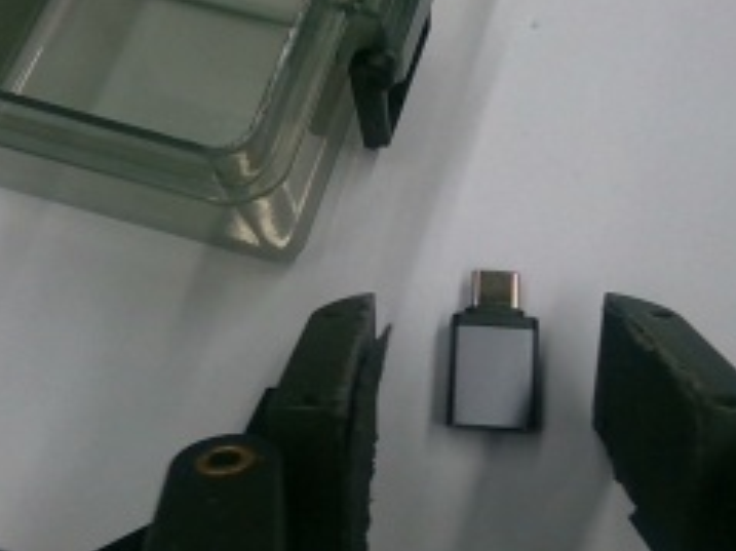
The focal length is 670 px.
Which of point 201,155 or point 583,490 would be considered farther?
point 583,490

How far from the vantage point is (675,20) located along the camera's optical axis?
13.3 cm

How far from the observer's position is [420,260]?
12.1cm

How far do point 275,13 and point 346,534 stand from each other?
0.324 feet

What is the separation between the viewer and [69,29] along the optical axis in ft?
0.448

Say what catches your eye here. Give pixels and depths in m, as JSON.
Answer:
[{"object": "small USB adapter", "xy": [494, 367], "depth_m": 0.107}]

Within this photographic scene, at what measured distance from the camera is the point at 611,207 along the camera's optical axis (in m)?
0.121

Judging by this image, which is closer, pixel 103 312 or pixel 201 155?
pixel 201 155

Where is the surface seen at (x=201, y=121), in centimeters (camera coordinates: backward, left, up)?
(-12.9, 3.1, 2.9)

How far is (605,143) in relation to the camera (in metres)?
0.126

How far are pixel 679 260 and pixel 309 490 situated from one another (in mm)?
83

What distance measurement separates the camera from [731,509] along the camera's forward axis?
6.5 centimetres

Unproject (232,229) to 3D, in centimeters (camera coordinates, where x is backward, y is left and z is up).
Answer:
(-10.6, 2.1, 0.7)

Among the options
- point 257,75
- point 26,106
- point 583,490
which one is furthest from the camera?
point 257,75

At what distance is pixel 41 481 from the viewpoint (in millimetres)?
113

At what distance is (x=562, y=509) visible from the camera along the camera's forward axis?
106mm

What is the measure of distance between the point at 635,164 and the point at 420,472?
70mm

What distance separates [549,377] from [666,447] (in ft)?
0.136
